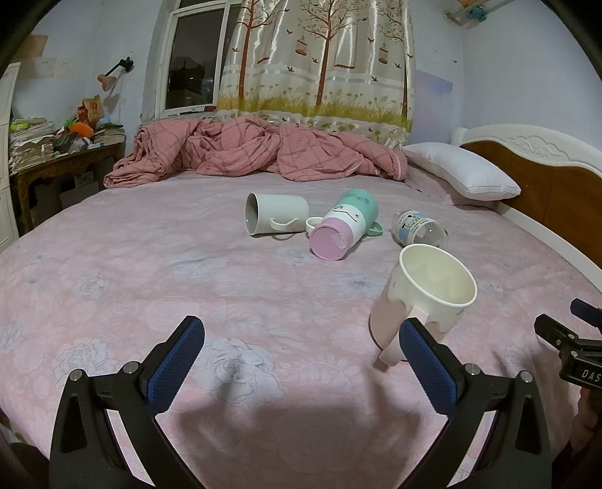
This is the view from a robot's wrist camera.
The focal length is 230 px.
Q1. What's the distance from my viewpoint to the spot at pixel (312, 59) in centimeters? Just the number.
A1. 106.5

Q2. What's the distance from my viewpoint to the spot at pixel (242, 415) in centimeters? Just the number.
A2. 13.5

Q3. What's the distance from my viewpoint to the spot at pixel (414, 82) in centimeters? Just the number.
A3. 106.7

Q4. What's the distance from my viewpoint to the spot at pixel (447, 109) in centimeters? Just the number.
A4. 118.0

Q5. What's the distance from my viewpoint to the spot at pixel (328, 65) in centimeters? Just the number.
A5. 106.8

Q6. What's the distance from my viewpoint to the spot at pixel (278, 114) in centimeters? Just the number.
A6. 120.3

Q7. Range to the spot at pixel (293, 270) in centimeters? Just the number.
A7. 33.8

